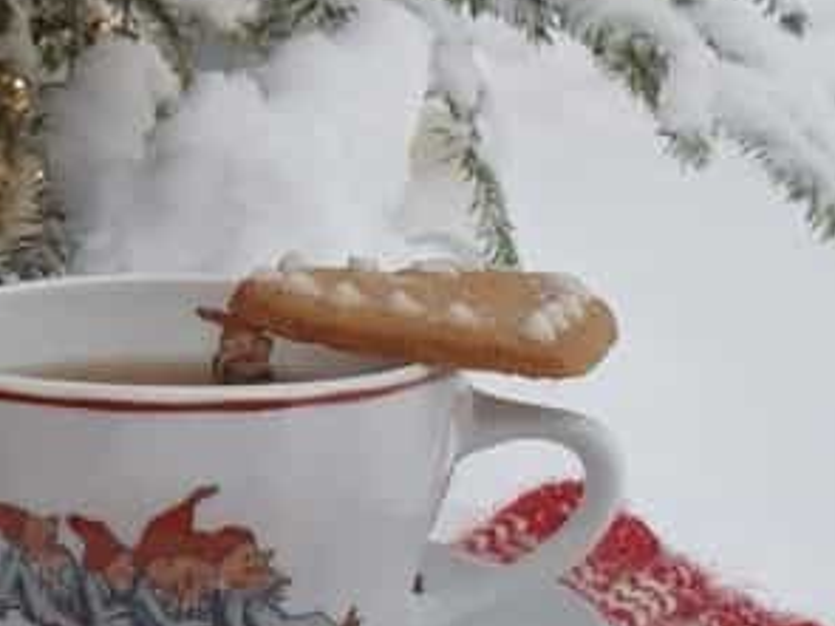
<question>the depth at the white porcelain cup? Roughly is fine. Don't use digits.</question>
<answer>Forty-seven centimetres.</answer>
